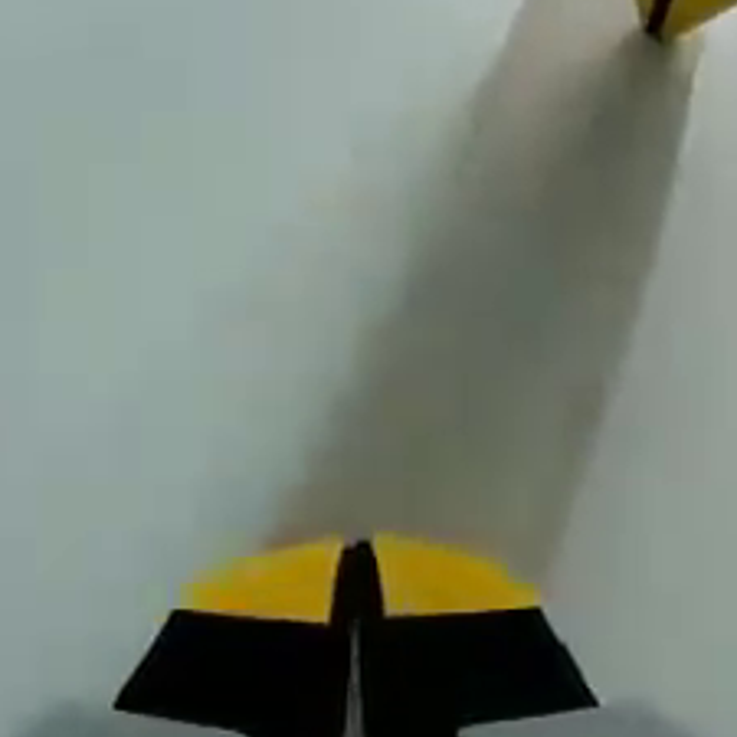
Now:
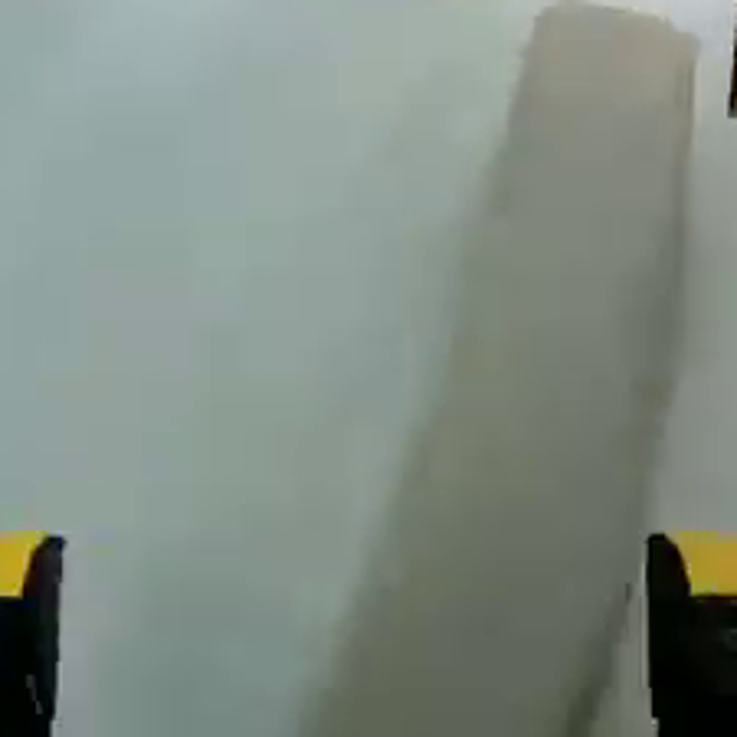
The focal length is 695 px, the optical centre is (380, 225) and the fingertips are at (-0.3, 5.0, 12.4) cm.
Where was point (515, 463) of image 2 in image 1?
[427, 452]
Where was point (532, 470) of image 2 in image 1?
[443, 461]
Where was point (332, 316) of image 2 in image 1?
[257, 256]
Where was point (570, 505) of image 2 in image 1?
[489, 506]
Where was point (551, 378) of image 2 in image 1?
[479, 367]
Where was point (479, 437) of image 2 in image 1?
[394, 417]
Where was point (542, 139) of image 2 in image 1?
[519, 106]
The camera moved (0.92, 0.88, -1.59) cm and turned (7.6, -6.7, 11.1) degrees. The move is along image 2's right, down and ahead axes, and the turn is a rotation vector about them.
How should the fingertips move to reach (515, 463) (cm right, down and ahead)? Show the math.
In image 1: (427, 452)
Lens distortion: too large to triangulate
Depth by eye ≈ 16.7 cm
Right of the camera ≈ 3.4 cm
Down from the camera ≈ 6.0 cm
From the fingertips = (right, down, depth) − fingertips = (3.4, 6.0, 16.7) − (-0.3, 5.0, 12.4) = (3.7, 1.0, 4.3) cm
Between the fingers? no
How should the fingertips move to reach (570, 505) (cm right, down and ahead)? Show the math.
In image 1: (489, 506)
Lens distortion: too large to triangulate
Depth by eye ≈ 15.9 cm
Right of the camera ≈ 4.8 cm
Down from the camera ≈ 7.0 cm
From the fingertips = (right, down, depth) − fingertips = (4.8, 7.0, 15.9) − (-0.3, 5.0, 12.4) = (5.1, 2.0, 3.5) cm
Between the fingers? no
